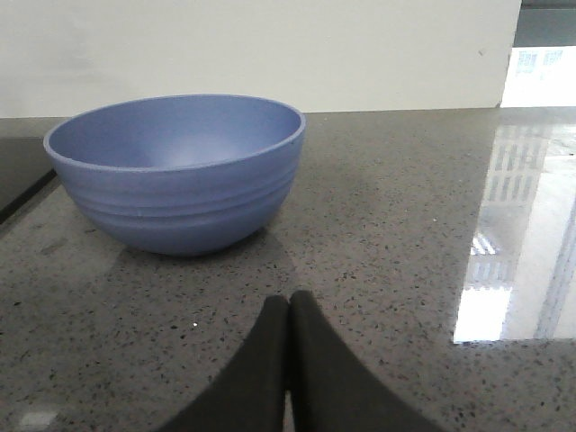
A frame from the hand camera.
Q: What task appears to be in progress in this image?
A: The gripper appears to be approaching the bowl, possibly to pick it up.
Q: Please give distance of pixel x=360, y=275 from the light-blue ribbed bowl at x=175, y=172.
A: Roughly 11.8 centimeters.
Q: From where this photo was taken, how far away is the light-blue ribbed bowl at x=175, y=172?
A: Roughly 20.1 centimeters.
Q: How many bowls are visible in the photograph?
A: One bowl.
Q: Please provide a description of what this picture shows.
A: A blue bowl rests on a speckled, glossy stone-like surface before a pale wall, with bright reflections on the right and a dark gripper tip at the bottom edge.
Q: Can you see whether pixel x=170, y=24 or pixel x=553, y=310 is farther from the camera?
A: Pixel x=170, y=24.
